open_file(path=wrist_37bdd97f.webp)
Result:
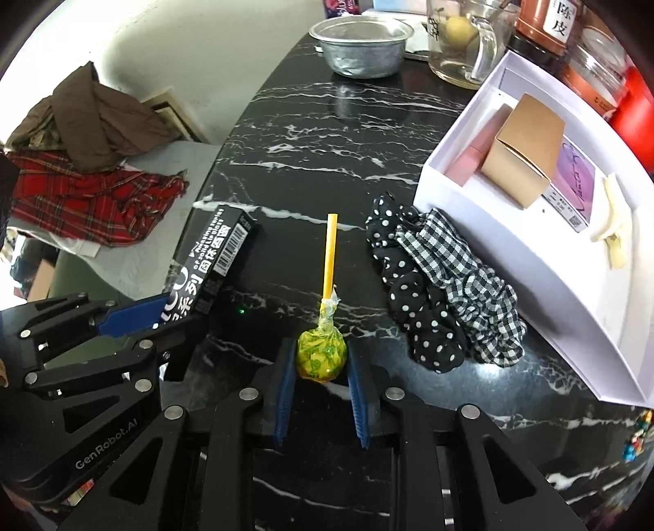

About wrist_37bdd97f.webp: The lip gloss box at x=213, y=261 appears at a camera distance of fourteen centimetres.
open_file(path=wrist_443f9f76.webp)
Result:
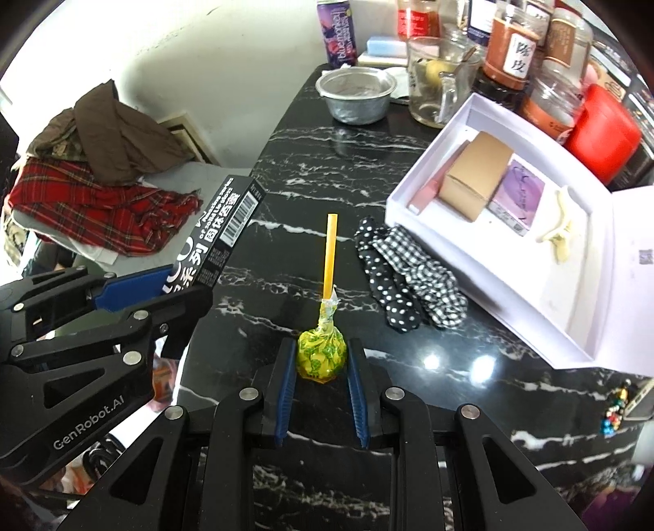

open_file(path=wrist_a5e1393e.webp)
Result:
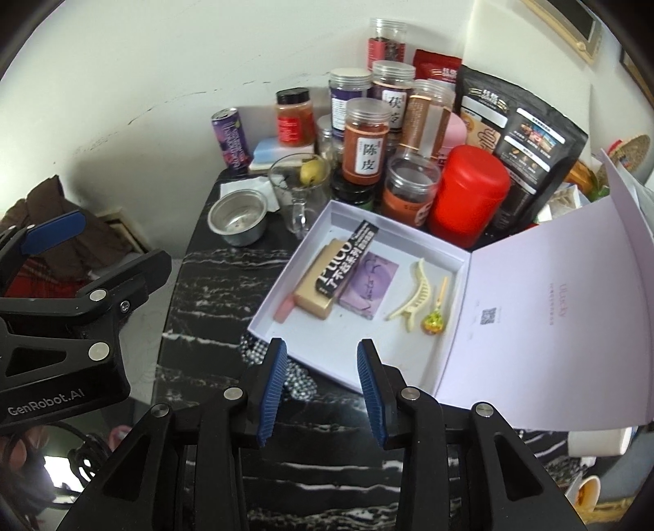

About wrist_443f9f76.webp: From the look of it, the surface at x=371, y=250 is twenty centimetres from the camera.
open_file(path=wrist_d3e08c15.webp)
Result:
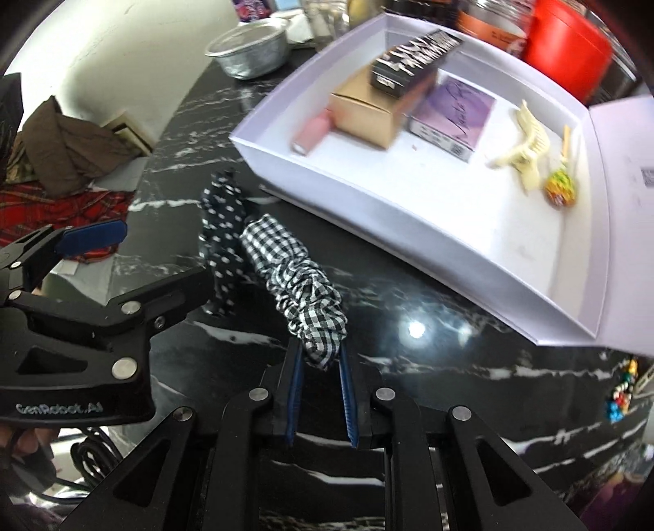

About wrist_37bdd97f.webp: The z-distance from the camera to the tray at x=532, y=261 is eight centimetres.
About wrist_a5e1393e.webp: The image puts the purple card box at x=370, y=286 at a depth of thirty-three centimetres.
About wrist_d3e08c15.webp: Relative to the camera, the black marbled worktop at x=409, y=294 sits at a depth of fourteen centimetres.
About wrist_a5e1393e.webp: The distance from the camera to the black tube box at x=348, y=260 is thirty-one centimetres.
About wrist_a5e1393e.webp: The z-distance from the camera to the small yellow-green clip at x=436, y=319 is thirty centimetres.
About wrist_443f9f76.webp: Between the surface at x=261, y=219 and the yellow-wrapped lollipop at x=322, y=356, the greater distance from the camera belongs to the surface at x=261, y=219.
